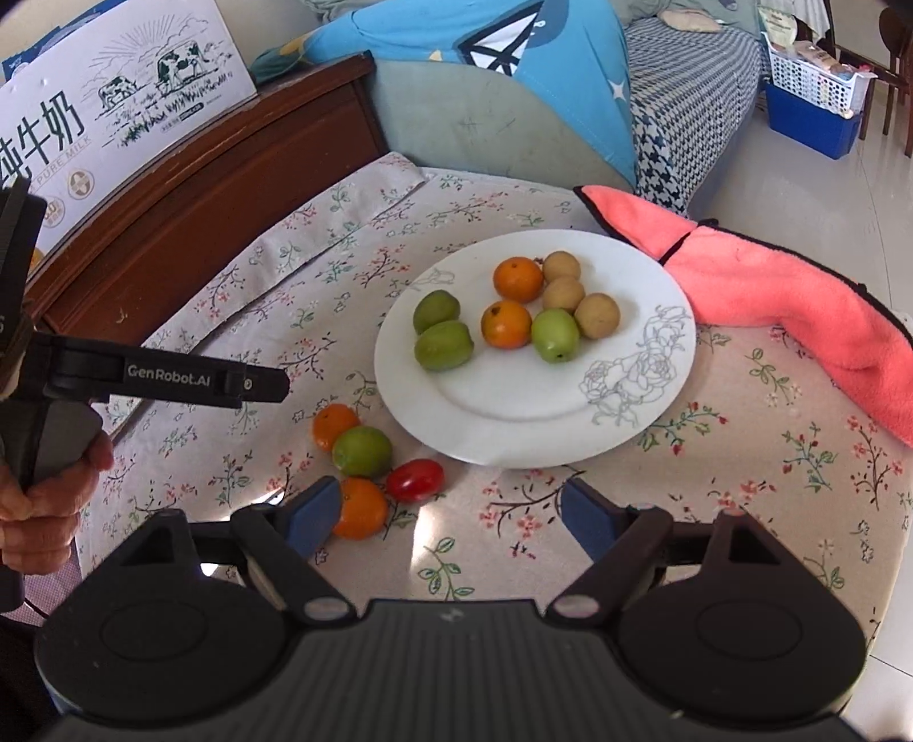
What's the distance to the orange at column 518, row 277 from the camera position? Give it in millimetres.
Close to 270 mm.

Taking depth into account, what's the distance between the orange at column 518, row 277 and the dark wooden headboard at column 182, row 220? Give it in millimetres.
331 mm

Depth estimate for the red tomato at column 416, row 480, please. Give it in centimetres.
Estimated at 21.0 cm.

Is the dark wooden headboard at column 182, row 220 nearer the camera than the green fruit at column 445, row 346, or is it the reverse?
Closer: the green fruit

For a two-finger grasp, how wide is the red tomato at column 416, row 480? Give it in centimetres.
2.1 cm

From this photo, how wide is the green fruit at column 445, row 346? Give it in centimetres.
Probably around 3.6 cm.

